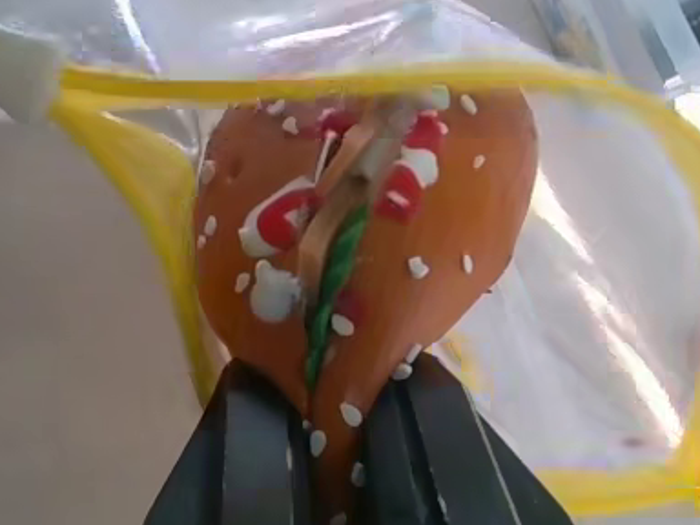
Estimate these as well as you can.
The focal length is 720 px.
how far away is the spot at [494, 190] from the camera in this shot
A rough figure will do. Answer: It's roughly 8 cm from the lens.
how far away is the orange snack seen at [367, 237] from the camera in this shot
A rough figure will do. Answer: It's roughly 7 cm from the lens.
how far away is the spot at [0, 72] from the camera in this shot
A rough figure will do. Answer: It's roughly 7 cm from the lens.
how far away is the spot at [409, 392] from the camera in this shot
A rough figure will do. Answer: It's roughly 8 cm from the lens.
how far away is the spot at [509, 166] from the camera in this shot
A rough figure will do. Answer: It's roughly 9 cm from the lens.
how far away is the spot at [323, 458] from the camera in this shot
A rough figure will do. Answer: It's roughly 7 cm from the lens.
